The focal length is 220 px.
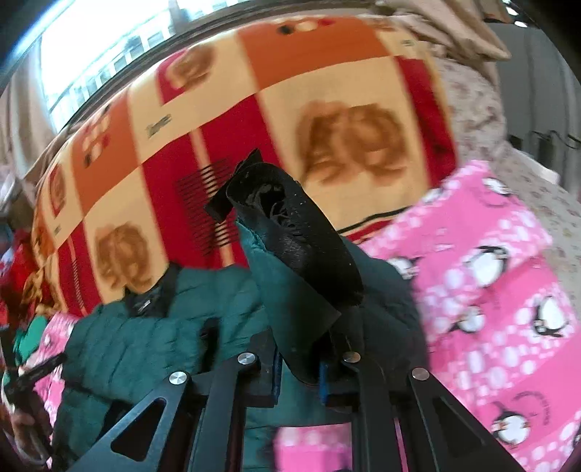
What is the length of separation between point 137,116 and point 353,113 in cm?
41.4

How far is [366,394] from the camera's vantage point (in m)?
0.057

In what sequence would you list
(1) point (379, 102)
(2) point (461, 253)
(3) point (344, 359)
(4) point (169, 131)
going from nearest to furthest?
(3) point (344, 359)
(2) point (461, 253)
(1) point (379, 102)
(4) point (169, 131)

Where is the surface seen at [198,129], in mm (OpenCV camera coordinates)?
(-163, -220, 316)

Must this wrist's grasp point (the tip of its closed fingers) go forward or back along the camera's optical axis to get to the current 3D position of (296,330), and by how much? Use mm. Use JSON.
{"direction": "back", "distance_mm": 50}

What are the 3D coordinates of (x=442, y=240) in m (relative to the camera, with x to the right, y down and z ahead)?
(0.189, -0.021, 0.237)

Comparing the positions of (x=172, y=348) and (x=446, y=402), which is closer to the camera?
(x=446, y=402)

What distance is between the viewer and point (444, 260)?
0.227m

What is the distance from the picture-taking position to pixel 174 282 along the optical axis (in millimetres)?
336

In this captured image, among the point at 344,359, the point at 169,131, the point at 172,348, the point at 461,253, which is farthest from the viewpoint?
the point at 169,131

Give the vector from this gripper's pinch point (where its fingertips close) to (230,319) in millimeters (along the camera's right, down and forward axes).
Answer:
(-82, 45, 149)

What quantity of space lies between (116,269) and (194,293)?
0.241 metres

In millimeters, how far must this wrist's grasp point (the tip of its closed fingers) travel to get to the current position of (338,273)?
61

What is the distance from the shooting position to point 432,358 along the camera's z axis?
0.677ft

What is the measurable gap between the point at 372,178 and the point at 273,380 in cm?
32.8

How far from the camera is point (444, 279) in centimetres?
22.0

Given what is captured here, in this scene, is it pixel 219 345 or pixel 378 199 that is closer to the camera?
pixel 219 345

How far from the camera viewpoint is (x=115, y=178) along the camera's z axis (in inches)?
13.30

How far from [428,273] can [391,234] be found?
0.073 meters

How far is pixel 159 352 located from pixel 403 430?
0.966ft

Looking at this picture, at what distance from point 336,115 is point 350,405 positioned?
380mm

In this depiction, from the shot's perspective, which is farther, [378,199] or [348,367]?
[378,199]

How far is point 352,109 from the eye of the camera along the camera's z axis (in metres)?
0.304

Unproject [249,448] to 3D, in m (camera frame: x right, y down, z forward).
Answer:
(-0.040, 0.179, 0.151)

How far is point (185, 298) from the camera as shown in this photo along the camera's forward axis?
0.325 m

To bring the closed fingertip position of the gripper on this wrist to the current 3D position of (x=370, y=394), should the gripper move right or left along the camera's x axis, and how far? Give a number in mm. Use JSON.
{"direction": "right", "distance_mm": 23}

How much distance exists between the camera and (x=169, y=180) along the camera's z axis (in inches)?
13.33
